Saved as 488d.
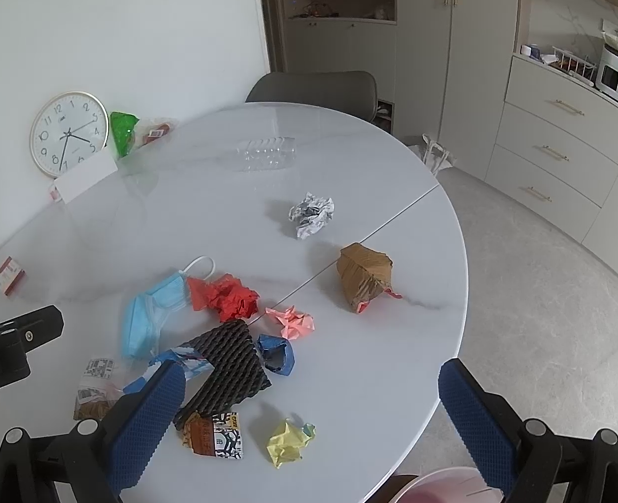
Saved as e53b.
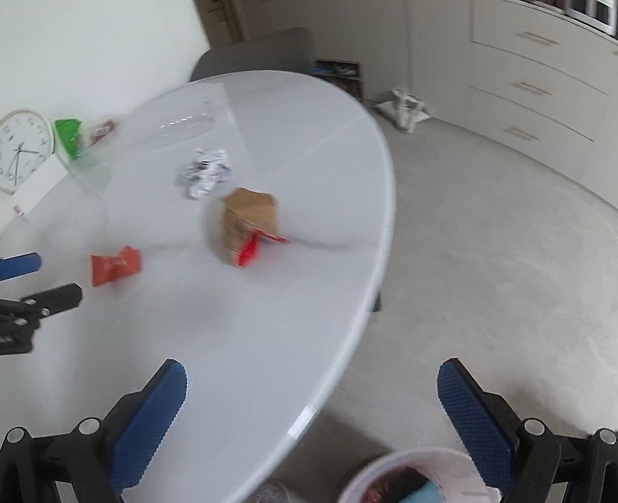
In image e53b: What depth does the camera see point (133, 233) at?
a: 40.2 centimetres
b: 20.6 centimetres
a
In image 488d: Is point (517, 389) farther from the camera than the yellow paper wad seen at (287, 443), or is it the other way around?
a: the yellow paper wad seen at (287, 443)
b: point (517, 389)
b
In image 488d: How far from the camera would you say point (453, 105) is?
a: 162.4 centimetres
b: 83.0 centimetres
a
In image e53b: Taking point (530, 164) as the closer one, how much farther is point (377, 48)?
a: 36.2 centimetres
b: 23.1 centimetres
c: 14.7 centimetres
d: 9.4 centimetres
b
